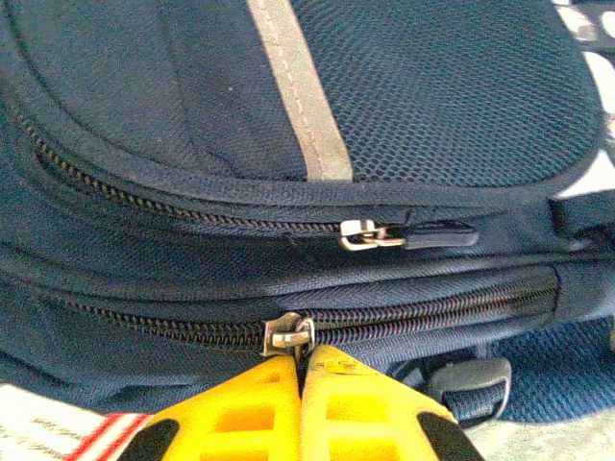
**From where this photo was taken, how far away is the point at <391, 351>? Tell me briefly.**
Roughly 114 millimeters.

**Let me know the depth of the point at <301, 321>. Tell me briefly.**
98 millimeters.

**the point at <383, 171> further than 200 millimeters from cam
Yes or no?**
no

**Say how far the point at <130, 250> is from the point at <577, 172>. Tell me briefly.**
Best guess: 137 millimeters.

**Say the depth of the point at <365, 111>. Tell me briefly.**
Around 106 millimeters.

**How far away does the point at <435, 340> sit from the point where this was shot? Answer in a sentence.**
It's 119 millimeters away.

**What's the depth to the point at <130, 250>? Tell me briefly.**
101 millimeters, roughly.

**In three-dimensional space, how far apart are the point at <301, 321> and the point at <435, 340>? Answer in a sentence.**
I get 48 millimeters.

